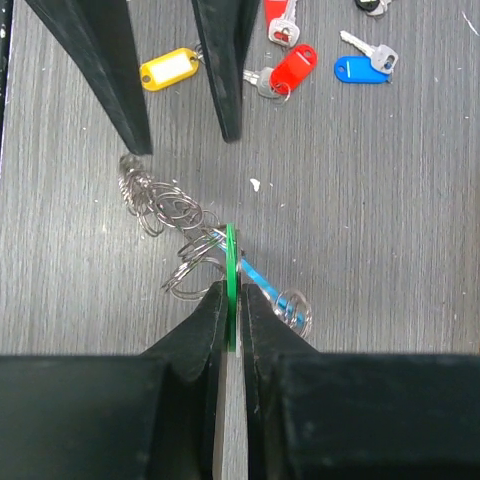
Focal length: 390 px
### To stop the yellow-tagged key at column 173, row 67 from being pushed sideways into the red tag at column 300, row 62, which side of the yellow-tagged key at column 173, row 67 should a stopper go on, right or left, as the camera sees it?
right

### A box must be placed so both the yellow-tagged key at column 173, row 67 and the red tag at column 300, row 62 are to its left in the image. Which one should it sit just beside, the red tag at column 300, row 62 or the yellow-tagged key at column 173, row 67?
the red tag

